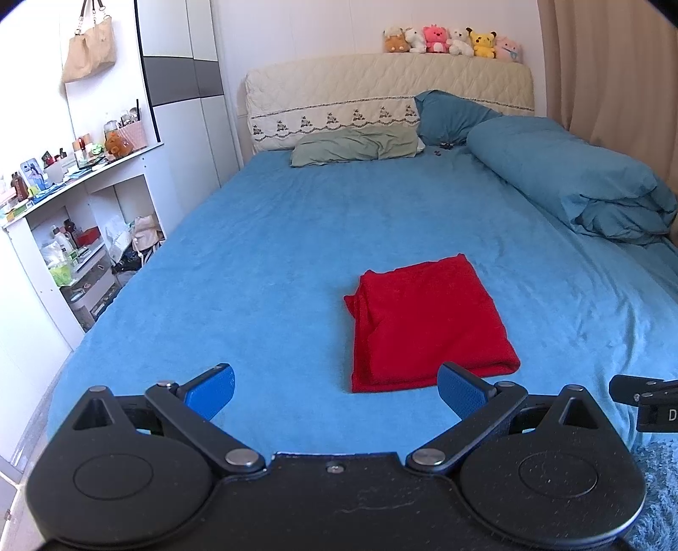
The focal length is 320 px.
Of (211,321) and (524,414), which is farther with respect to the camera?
(211,321)

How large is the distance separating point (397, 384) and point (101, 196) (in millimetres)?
1384

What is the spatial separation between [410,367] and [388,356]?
0.106 feet

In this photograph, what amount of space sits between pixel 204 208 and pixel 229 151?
96.0 cm

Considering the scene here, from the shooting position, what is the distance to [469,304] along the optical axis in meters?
0.458

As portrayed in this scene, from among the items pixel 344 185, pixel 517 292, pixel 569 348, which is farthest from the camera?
pixel 344 185

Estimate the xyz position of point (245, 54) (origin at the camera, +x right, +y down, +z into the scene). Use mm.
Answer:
(-550, -1417, 1473)

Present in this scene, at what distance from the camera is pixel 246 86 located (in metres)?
1.552

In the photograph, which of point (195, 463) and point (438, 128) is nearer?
point (195, 463)

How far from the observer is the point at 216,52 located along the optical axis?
56.74 inches

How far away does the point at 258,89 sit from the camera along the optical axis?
1.554 m

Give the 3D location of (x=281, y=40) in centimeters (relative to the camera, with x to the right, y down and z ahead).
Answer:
(-32.2, -146.0, 141.2)

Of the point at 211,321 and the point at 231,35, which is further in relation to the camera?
the point at 231,35

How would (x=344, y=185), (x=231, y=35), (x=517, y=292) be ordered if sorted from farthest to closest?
(x=231, y=35) → (x=344, y=185) → (x=517, y=292)

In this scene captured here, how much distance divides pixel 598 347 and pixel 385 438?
0.362 metres

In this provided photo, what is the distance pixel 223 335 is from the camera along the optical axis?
49.3 cm

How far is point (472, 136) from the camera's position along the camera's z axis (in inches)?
46.08

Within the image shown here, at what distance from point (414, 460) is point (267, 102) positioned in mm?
1950

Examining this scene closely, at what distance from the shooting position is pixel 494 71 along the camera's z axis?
4.275 ft

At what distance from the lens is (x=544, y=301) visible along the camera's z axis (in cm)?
46.2

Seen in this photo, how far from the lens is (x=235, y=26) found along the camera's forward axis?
1357 mm

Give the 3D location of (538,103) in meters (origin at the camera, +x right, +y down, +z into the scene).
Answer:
(1.180, -1.067, 1.303)

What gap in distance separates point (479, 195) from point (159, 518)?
3.319 ft
